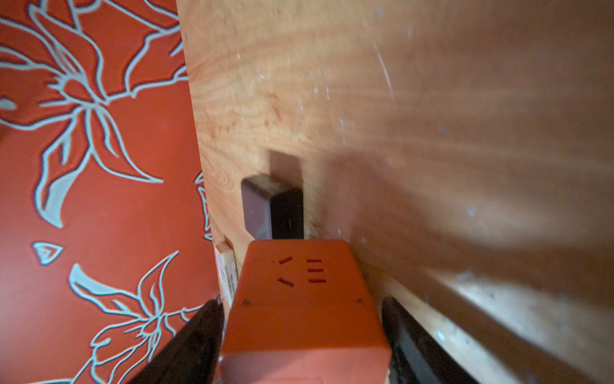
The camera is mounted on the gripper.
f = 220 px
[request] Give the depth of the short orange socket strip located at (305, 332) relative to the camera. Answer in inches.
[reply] 2.8 inches
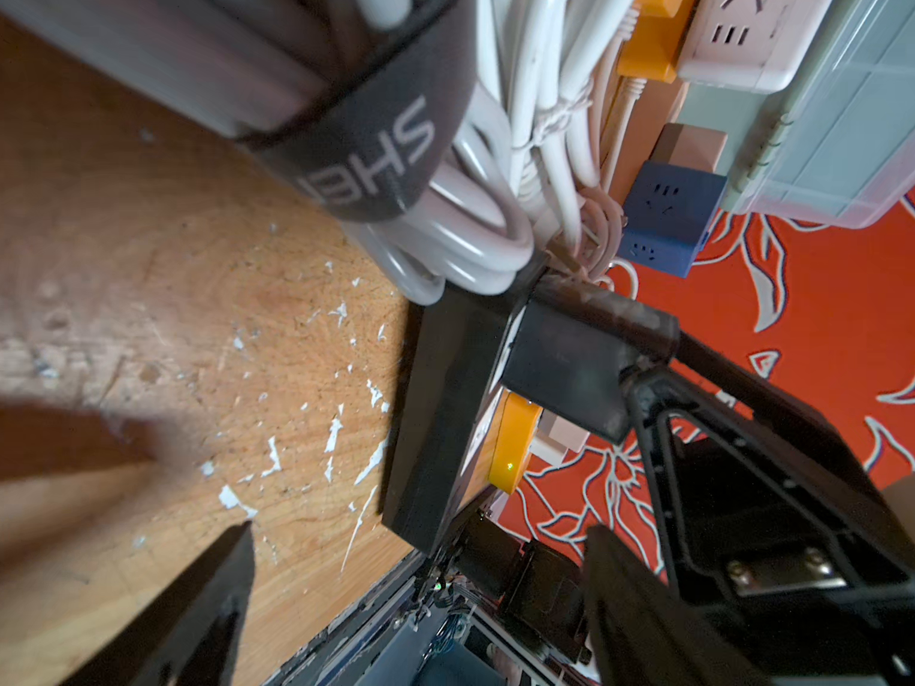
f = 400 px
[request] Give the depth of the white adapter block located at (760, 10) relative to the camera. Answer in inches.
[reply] 8.3 inches
